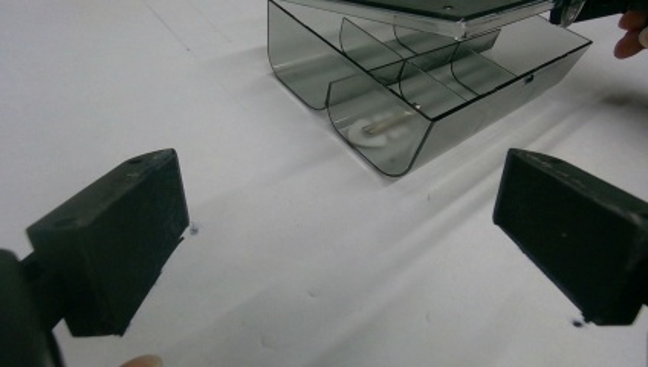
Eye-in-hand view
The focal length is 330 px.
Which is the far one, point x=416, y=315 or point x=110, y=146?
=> point x=110, y=146
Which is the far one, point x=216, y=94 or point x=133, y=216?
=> point x=216, y=94
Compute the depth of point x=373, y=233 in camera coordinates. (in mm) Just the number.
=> 150
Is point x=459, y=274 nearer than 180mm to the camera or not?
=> Yes.
